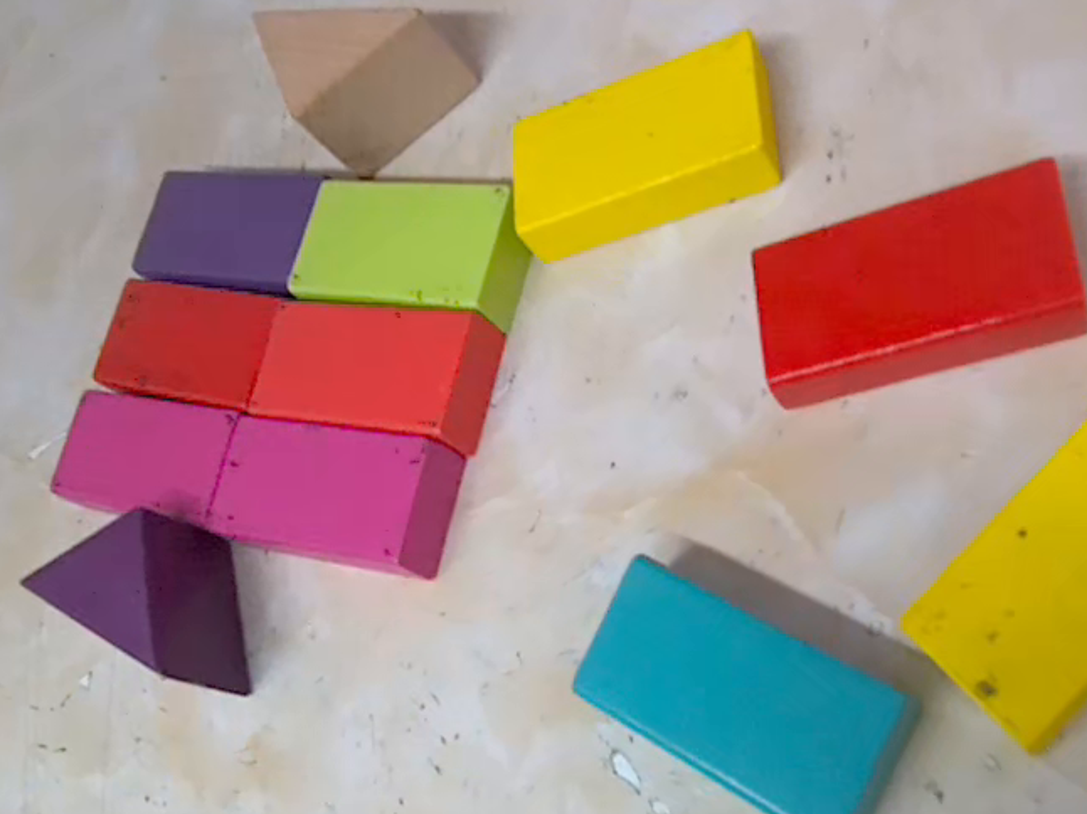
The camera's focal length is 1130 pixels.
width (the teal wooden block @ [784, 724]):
1 in.
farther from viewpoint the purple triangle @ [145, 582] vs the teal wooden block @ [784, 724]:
The purple triangle.
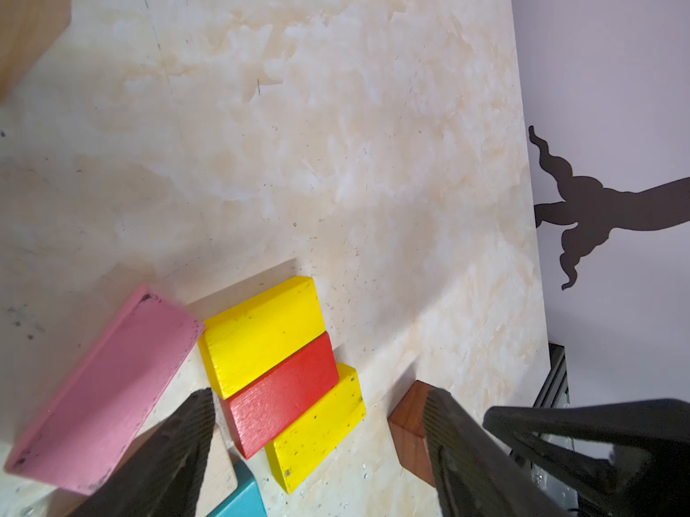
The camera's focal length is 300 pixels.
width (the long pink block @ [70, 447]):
1 in.
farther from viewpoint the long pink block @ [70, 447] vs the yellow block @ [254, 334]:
The yellow block.
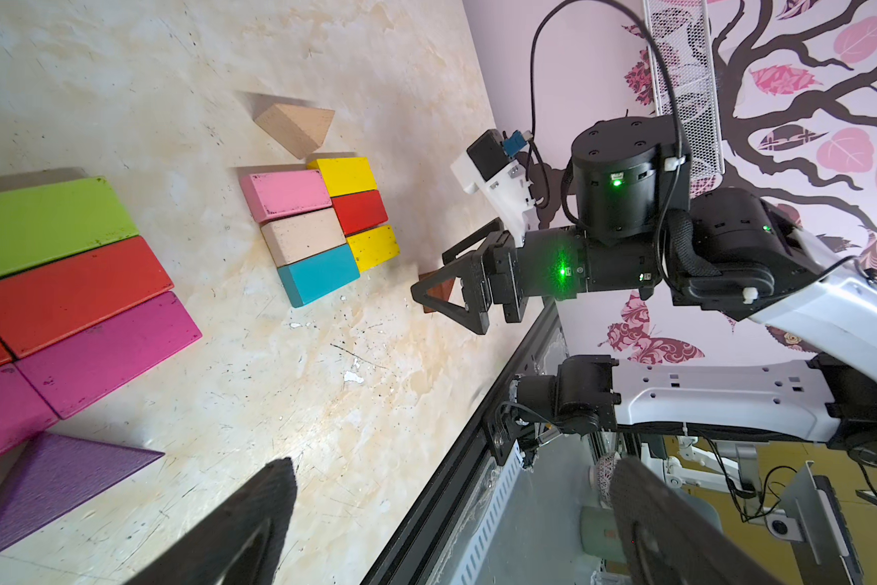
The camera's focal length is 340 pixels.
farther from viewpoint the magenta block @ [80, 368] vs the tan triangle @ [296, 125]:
The tan triangle.
